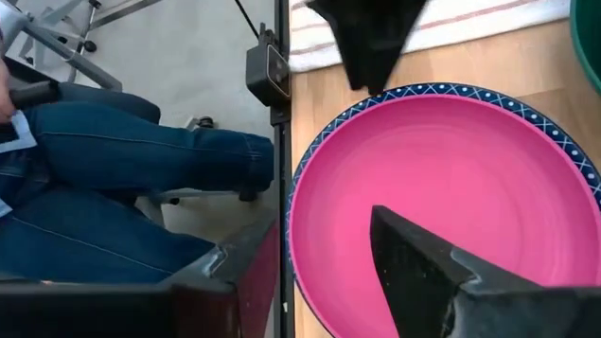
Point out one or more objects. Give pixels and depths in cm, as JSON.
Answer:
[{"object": "pink plate", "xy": [442, 187], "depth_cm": 23.4}]

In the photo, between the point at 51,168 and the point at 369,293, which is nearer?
the point at 369,293

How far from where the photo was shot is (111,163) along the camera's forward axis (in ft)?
2.264

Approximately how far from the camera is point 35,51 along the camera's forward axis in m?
1.925

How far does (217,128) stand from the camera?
130.2 centimetres

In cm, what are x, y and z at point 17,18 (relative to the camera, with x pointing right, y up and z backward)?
(-62.4, 33.2, -66.8)

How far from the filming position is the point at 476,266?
0.209 ft

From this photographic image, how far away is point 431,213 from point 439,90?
9.6 cm

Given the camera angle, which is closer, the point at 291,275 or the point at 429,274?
the point at 429,274

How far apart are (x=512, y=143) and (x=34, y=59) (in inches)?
101.17

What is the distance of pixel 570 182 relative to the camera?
188 millimetres

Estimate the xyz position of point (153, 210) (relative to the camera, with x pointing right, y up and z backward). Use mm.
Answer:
(-515, -146, -1072)

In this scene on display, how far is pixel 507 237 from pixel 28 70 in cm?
121.9

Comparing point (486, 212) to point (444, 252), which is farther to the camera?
point (486, 212)

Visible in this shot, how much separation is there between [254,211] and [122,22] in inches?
63.31

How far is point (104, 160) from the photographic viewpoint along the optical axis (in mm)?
687

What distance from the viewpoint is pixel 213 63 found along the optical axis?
1.427 metres

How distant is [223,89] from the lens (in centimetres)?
135.0
